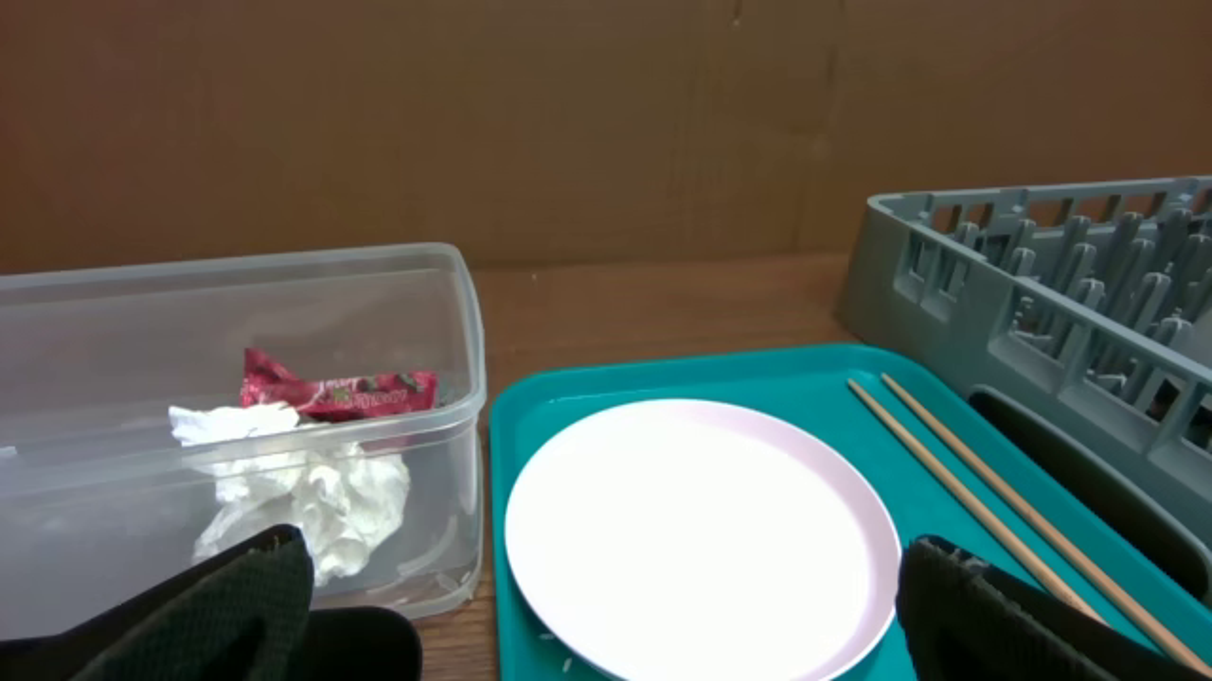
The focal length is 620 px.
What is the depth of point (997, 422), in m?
0.38
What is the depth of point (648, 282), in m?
0.59
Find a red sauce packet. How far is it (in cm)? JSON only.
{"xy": [334, 400], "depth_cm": 34.2}
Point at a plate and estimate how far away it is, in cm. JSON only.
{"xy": [705, 545], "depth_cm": 30.2}
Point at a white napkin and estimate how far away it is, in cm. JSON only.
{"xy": [326, 490], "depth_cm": 23.1}
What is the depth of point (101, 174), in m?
0.52
